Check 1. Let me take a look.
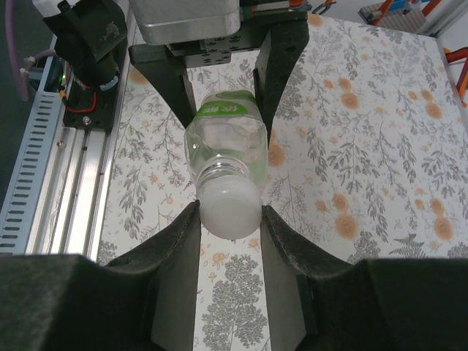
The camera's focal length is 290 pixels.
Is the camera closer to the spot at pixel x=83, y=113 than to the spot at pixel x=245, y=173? no
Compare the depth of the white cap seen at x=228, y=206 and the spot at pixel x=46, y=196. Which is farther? In this photo, of the white cap seen at x=228, y=206 and the spot at pixel x=46, y=196, the more distant one is the spot at pixel x=46, y=196.
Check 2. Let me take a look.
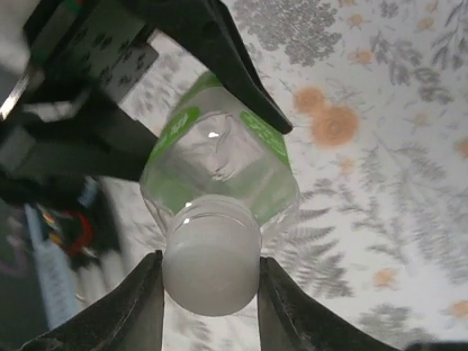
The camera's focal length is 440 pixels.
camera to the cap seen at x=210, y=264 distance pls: The cap seen at x=210, y=264 lies at roughly 13.8 centimeters from the camera.
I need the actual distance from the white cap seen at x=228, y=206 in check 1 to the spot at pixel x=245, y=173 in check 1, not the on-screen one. The white cap seen at x=228, y=206 in check 1 and the spot at pixel x=245, y=173 in check 1 sit about 2.7 centimeters from each other.
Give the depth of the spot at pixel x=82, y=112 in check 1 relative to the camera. The spot at pixel x=82, y=112 in check 1 appears at a camera distance of 44.0 centimeters.
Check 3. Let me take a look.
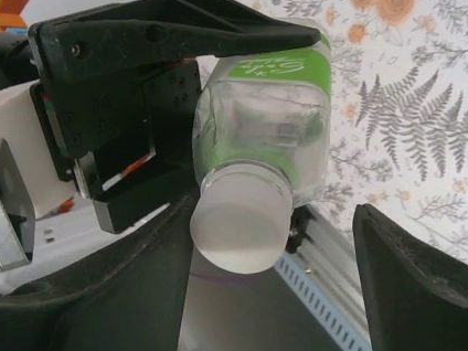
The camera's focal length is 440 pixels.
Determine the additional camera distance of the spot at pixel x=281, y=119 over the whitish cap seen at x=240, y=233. The spot at pixel x=281, y=119 is more remote from the camera than the whitish cap seen at x=240, y=233 by 3.3 centimeters.
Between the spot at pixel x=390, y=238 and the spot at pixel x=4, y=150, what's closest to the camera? Depth-wise, of the spot at pixel x=390, y=238 and the spot at pixel x=4, y=150, the nearer is the spot at pixel x=390, y=238.
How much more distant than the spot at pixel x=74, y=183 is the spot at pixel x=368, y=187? Along the optical axis, the spot at pixel x=368, y=187 is offset behind the spot at pixel x=74, y=183 by 22.2 centimeters.
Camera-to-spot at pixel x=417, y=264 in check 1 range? Along the camera's viewing axis, the spot at pixel x=417, y=264 in check 1 is 3.4 centimeters out.
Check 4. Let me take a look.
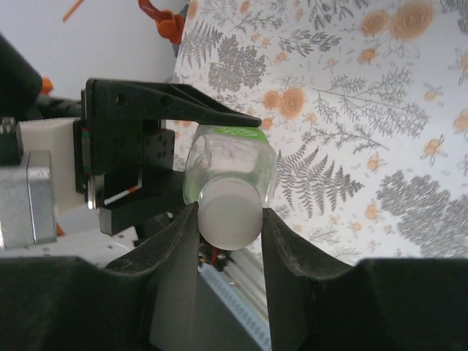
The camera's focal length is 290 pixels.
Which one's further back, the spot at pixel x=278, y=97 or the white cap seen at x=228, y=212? Of the spot at pixel x=278, y=97 and the white cap seen at x=228, y=212, the one sitting further away is the spot at pixel x=278, y=97.
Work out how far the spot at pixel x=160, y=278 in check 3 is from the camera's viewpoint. In camera coordinates, the spot at pixel x=160, y=278 in check 3 has a depth of 10.8 centimeters.
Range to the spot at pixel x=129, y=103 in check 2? The camera is separated from the spot at pixel x=129, y=103 in check 2 by 56.9 centimeters.
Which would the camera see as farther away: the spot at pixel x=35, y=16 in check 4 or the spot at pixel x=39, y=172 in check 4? In terms of distance to the camera, between the spot at pixel x=35, y=16 in check 4 and the spot at pixel x=39, y=172 in check 4 the larger belongs to the spot at pixel x=35, y=16 in check 4.
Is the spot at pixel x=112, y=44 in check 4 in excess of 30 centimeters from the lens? yes
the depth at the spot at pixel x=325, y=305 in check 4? The estimated depth of the spot at pixel x=325, y=305 in check 4 from the camera is 5.3 centimeters.
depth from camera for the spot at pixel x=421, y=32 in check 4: The spot at pixel x=421, y=32 in check 4 sits 30.9 centimeters from the camera.
